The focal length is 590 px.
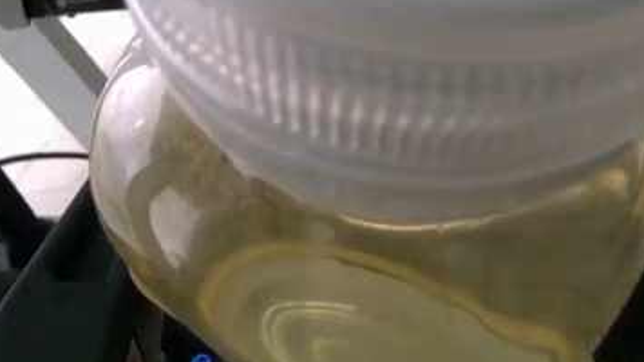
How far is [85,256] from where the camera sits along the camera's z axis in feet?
0.280

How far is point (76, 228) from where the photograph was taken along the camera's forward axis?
8.8cm

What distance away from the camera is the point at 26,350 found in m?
0.072

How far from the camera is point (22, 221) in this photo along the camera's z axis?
14.75 inches
